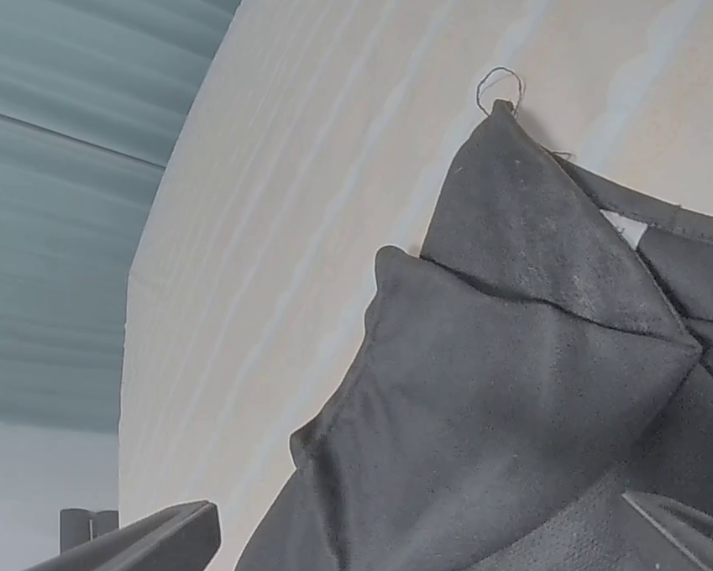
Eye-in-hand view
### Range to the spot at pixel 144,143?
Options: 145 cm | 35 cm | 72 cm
145 cm

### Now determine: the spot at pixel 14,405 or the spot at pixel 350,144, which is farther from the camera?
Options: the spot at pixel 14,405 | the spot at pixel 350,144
the spot at pixel 14,405

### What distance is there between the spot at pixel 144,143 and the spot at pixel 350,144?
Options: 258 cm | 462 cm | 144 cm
144 cm

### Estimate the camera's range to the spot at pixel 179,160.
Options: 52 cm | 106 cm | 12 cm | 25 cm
106 cm

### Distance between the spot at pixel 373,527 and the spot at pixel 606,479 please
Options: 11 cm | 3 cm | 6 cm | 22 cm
11 cm

